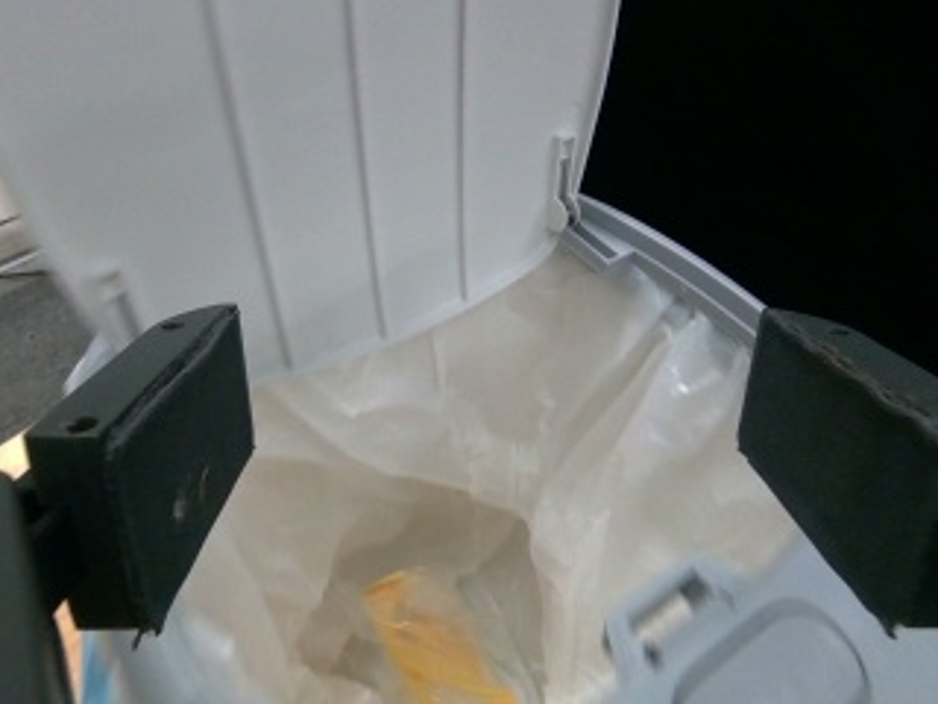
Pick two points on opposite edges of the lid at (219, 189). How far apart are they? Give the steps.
True size ≈ 16.2 cm
Edges: (13, 189), (573, 189)
Size in pixels = 573 - 13 = 560 px
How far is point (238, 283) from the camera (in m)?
0.172
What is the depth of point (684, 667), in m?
0.113
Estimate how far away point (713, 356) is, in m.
0.201
